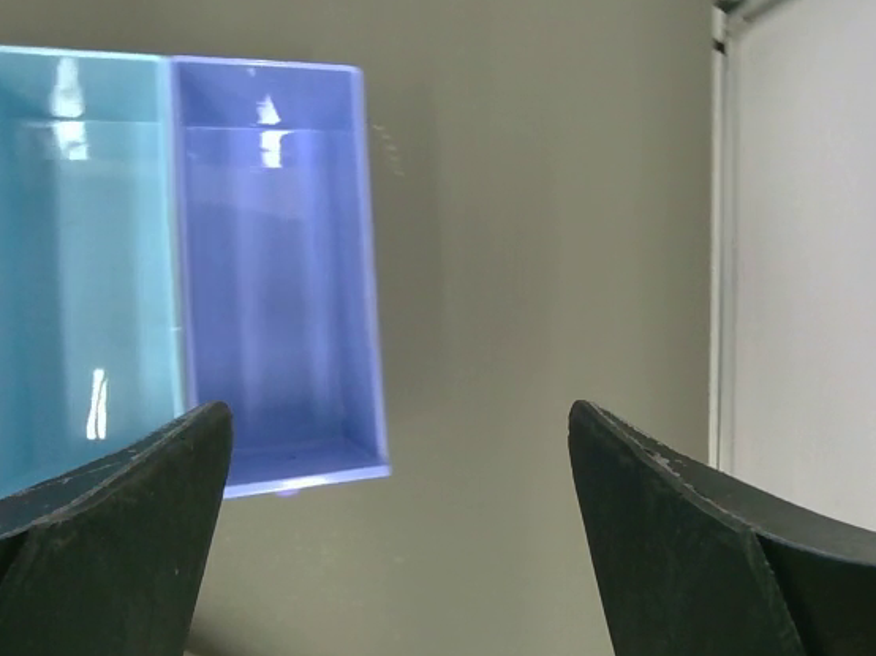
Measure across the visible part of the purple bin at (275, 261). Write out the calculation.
Real size ≈ 16.9 cm
Edges: (263, 62), (292, 490)
Size in pixels = sqrt((292 - 263)^2 + (490 - 62)^2) = 429 px
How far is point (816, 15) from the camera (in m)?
0.385
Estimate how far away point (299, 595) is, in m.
0.311
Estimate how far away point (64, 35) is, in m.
0.289
